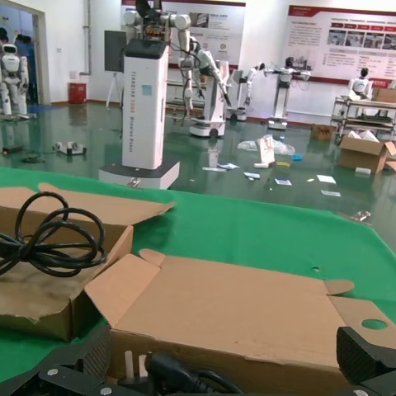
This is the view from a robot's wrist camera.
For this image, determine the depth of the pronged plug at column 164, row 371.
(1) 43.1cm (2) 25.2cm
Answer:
2
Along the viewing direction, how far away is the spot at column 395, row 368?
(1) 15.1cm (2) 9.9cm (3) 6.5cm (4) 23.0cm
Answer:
2
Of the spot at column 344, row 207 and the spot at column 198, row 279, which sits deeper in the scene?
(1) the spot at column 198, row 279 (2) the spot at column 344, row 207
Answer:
2
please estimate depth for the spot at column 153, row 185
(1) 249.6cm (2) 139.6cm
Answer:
1
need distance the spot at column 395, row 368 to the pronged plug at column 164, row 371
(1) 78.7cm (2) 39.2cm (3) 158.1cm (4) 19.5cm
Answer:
4
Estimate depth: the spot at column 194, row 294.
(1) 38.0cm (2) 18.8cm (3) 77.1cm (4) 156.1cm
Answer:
1
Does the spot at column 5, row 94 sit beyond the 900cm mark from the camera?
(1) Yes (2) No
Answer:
2
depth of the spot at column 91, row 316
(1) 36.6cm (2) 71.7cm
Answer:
1
